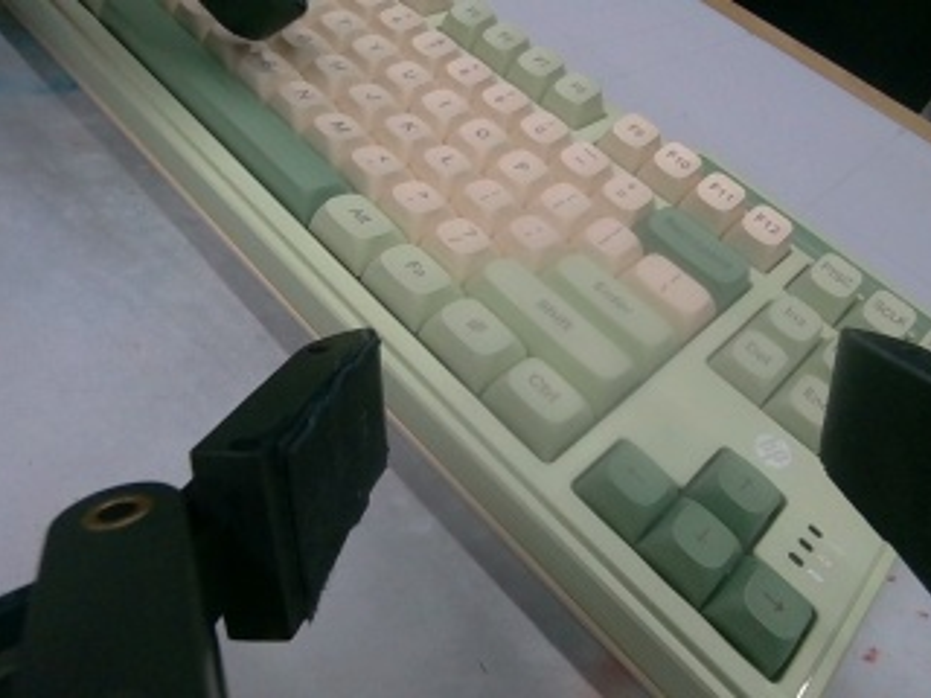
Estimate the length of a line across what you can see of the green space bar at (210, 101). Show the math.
True size ~ 1.7 cm
Edges: (195, 117), (234, 77)
Size in pixels = sqrt((234 - 195)**2 + (117 - 77)**2) = 56 px
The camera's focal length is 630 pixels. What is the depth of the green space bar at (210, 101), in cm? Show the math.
Distance from the camera = focal length * true size / size in pixels = 630 * 1.7 / 56 = 19.1 cm
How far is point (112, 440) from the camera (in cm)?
14.4
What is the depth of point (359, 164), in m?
0.182
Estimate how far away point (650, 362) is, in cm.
16.6
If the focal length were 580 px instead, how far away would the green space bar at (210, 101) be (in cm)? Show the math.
Distance from the camera = focal length * true size / size in pixels = 580 * 1.7 / 56 = 17.6 cm
